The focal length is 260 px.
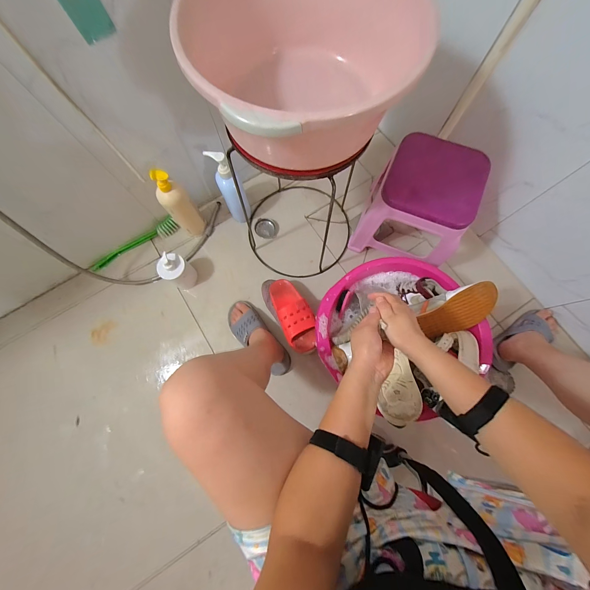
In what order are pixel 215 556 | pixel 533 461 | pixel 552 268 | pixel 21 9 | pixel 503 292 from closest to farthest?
pixel 533 461
pixel 21 9
pixel 215 556
pixel 552 268
pixel 503 292

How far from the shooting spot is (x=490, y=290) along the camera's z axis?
23.21 inches

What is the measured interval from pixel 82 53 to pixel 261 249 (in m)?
0.577

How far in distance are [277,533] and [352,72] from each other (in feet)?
2.305

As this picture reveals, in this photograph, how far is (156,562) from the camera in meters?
0.729

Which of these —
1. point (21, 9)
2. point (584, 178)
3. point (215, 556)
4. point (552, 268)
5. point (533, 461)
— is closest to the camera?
point (533, 461)

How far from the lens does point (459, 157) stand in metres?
0.635

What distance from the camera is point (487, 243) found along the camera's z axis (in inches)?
33.87

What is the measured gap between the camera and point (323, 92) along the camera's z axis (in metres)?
0.500

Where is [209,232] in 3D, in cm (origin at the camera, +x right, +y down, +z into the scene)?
(-30.4, -22.2, 91.6)

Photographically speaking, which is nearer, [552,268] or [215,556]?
[215,556]

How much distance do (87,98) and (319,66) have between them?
1.537ft

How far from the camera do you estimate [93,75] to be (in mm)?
498

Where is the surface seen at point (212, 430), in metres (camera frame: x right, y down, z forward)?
(-0.098, 0.161, 0.306)

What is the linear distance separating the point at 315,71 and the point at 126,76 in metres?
0.387

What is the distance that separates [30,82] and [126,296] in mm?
567

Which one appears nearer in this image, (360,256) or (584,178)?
(584,178)

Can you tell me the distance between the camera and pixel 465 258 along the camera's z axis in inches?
33.83

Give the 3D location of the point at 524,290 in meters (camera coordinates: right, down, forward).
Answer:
(0.743, -0.016, 0.834)

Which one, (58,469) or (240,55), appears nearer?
(240,55)

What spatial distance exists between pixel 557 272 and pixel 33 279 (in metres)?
1.658

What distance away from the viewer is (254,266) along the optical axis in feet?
2.874

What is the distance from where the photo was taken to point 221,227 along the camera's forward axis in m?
0.918
